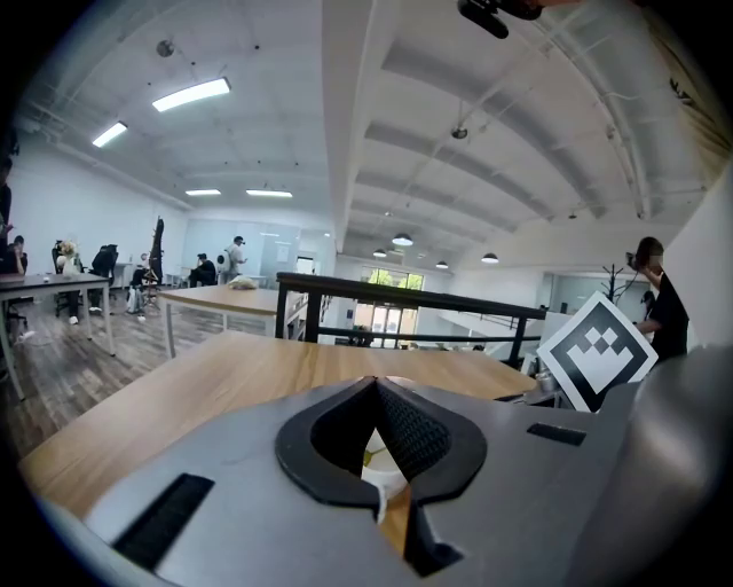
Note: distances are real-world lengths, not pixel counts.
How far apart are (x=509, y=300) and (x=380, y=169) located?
5.541m

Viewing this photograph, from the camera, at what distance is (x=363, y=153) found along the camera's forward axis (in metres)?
3.069

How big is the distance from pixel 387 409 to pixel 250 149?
515.1cm

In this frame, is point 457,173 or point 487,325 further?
point 487,325

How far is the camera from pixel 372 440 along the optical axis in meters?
0.250

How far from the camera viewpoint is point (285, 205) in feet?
15.362

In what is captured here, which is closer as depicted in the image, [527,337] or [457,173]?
[527,337]

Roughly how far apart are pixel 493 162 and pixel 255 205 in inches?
246.77

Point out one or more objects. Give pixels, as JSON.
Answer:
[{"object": "cup", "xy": [377, 459]}]

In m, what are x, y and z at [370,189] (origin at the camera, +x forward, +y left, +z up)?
(4.319, -0.015, 2.819)

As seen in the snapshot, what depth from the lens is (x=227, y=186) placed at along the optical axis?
3.918 metres

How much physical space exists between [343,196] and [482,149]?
2.748 meters

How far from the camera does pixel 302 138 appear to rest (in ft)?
8.737

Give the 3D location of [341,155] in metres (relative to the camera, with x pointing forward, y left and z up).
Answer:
(1.361, 0.263, 1.289)

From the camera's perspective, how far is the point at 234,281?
153.0 centimetres

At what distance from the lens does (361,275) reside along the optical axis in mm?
6347

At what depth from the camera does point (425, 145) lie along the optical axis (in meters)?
2.590

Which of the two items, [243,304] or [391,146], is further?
[391,146]
